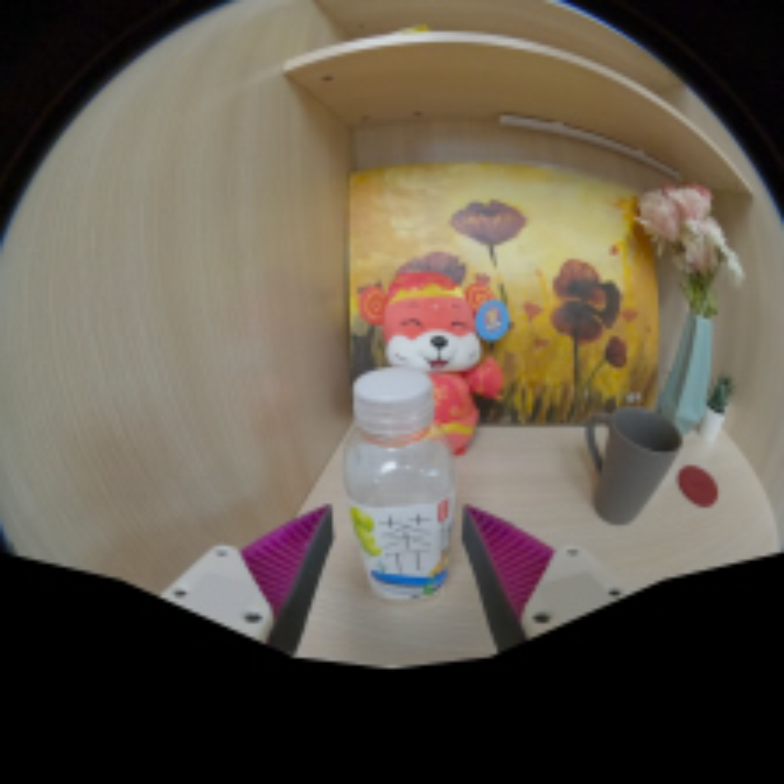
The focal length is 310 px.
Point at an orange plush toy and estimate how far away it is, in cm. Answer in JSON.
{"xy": [428, 323], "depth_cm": 32.3}
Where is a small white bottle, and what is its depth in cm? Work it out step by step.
Location: (397, 467)
Edge pixels: (348, 483), (453, 483)
Size in the image = 453 - 348 = 105 px
Actual size: about 5.5 cm
Depth = focal length * actual size / size in the image = 310 * 5.5 / 105 = 16.2 cm
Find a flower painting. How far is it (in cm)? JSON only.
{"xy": [568, 264], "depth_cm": 35.6}
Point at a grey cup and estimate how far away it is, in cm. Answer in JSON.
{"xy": [624, 474], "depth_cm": 20.9}
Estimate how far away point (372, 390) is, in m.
0.149
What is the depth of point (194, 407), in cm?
17.1
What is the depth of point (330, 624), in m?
0.186
